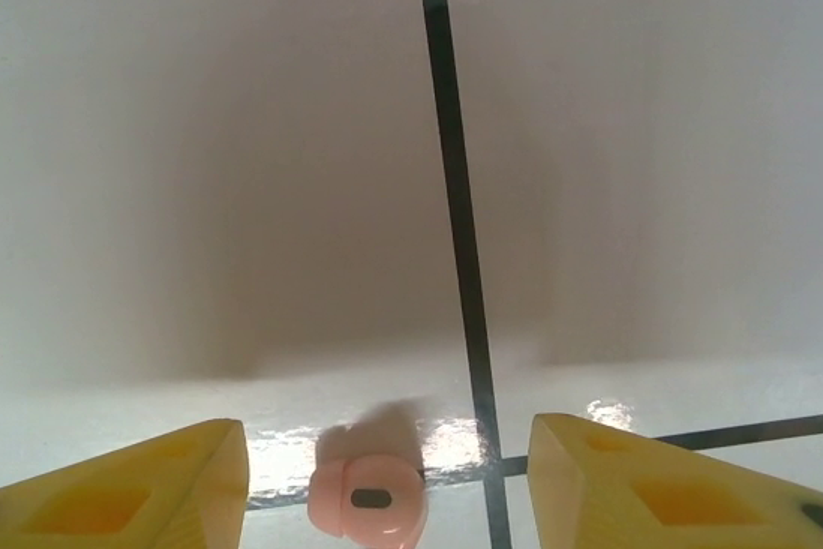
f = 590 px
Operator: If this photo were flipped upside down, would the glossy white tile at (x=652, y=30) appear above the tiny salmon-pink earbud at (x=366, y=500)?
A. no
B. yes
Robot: A. no
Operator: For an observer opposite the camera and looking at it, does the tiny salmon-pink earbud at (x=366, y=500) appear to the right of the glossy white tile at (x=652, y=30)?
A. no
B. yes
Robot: B. yes
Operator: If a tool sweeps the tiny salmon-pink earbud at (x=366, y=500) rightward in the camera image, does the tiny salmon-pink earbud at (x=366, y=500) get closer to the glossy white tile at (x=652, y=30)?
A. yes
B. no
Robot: A. yes
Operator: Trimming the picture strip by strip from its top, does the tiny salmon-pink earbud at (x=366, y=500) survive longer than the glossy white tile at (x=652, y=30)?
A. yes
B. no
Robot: A. yes
